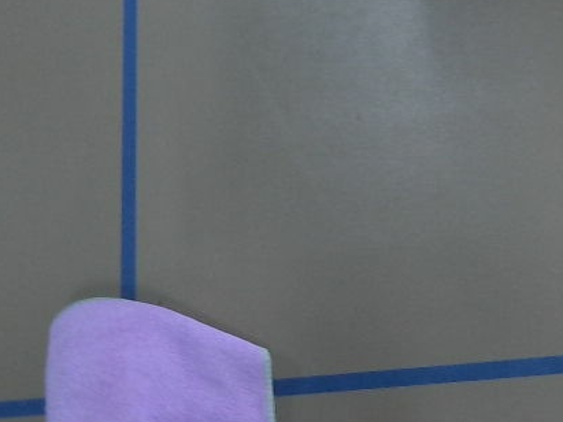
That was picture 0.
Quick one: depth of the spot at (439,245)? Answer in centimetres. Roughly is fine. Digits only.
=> 38
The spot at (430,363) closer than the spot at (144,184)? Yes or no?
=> yes
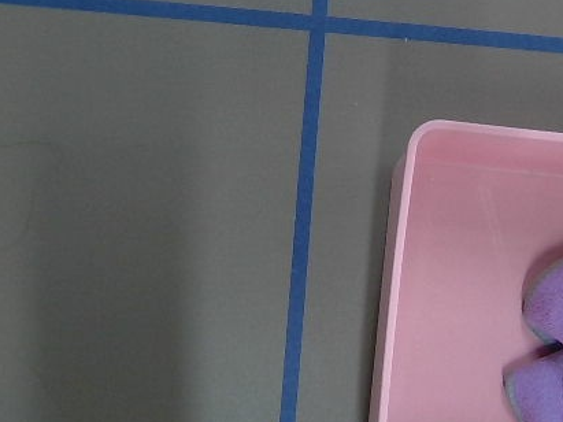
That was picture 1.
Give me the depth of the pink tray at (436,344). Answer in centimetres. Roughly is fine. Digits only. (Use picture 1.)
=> 41
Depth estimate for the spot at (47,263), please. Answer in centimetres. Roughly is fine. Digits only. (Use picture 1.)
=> 41
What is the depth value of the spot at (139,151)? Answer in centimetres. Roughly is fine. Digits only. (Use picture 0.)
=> 43
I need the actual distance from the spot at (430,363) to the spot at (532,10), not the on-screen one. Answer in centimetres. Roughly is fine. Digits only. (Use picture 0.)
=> 24
